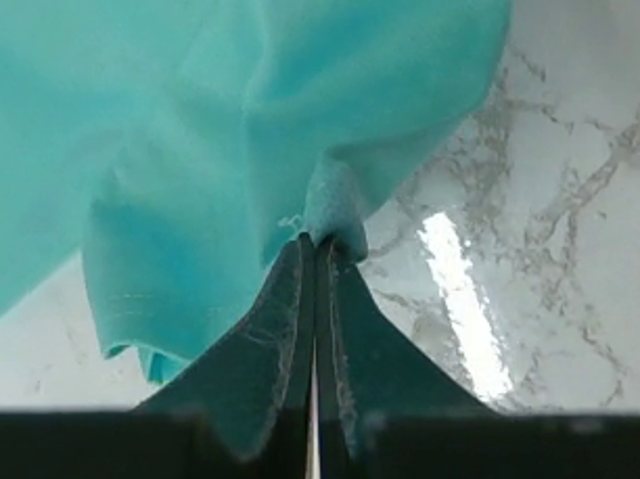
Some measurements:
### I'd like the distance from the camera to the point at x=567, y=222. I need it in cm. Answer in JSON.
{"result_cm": 23.0}

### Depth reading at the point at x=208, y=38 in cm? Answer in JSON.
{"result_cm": 22.5}

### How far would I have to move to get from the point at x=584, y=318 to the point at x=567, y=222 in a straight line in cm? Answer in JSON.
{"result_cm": 2.9}

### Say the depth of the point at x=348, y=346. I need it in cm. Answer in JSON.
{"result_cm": 9.8}

